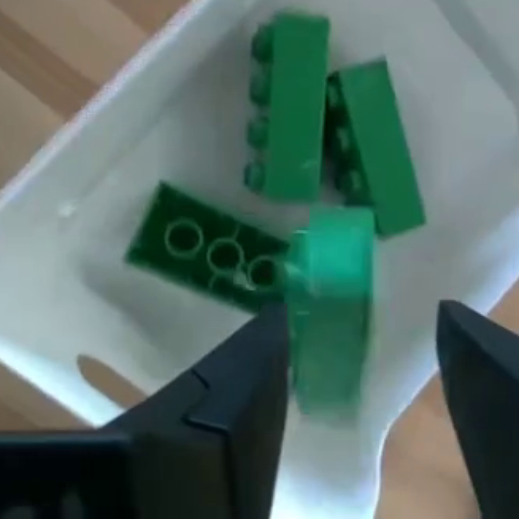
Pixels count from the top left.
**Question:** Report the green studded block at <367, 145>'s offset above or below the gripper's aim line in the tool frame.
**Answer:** up: 0.019 m

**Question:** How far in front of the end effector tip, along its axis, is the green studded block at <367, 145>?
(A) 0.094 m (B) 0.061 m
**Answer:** A

